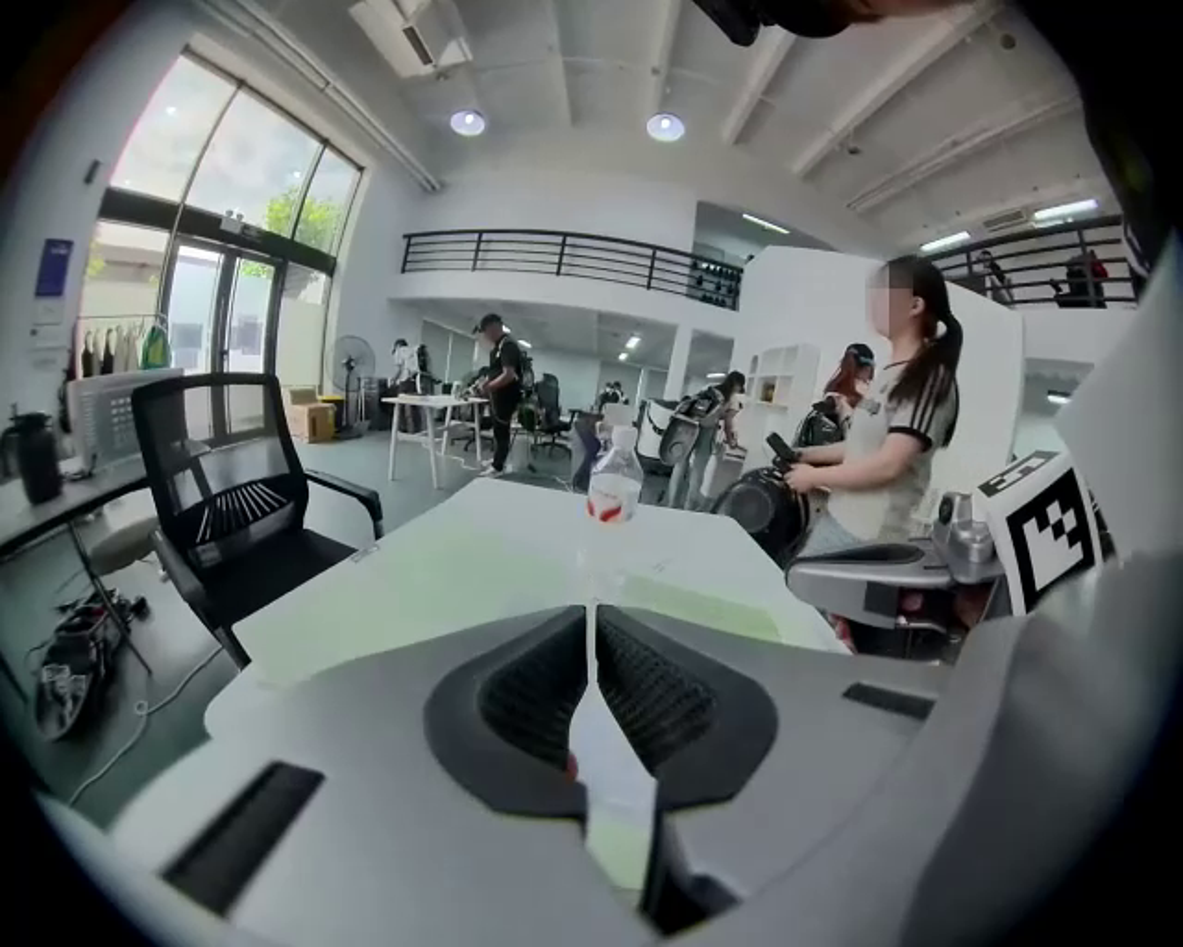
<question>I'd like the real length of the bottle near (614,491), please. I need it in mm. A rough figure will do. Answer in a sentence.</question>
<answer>My estimate is 126 mm.</answer>
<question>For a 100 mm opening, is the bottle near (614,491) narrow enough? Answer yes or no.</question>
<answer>yes</answer>
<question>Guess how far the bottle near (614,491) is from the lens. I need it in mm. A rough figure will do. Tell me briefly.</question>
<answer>359 mm, roughly.</answer>
